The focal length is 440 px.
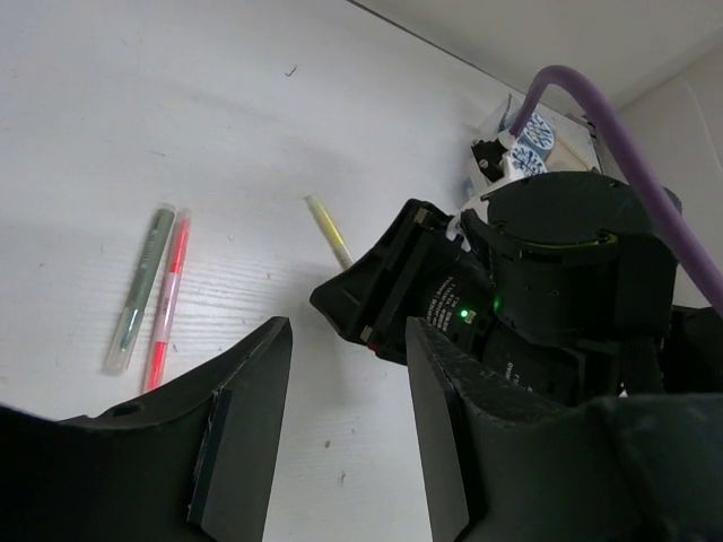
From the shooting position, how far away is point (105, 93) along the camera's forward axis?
0.32 meters

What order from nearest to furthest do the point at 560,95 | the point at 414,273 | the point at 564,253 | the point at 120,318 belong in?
the point at 564,253 < the point at 414,273 < the point at 120,318 < the point at 560,95

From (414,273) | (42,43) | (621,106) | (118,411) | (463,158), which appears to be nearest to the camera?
(118,411)

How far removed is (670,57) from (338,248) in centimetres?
67.0

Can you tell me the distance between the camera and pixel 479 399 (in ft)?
0.26

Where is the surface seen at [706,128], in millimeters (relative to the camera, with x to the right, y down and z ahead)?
(547, -239, 700)

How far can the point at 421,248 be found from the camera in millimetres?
261

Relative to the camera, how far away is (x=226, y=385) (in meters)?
0.09

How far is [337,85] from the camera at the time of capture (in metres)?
0.47

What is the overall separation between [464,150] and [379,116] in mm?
132

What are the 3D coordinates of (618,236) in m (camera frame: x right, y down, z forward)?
(0.090, -0.014, 0.155)

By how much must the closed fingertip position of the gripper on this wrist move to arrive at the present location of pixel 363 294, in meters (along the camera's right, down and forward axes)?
(0.005, -0.005, 0.148)

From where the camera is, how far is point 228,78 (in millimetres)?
390

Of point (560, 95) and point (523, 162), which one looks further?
point (560, 95)

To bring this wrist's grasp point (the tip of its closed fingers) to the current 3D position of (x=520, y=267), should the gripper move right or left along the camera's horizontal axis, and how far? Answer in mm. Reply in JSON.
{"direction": "right", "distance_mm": 67}

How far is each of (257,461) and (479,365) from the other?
0.184 ft

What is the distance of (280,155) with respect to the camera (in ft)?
1.29

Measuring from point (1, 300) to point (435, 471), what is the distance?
275 mm

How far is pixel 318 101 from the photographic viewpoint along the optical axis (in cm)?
44.2

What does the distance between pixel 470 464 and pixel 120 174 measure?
0.33 metres

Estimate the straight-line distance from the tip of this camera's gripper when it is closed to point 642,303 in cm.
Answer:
11.4

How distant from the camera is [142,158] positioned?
324 mm

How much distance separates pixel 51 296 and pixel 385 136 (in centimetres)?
34.6

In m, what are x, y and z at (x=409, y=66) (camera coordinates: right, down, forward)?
(0.056, -0.264, 0.550)

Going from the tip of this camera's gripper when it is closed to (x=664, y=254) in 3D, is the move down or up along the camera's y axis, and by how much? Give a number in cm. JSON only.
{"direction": "up", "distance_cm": 2.4}

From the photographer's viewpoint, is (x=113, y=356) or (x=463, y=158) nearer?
(x=113, y=356)

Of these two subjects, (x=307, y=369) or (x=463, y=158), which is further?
(x=463, y=158)
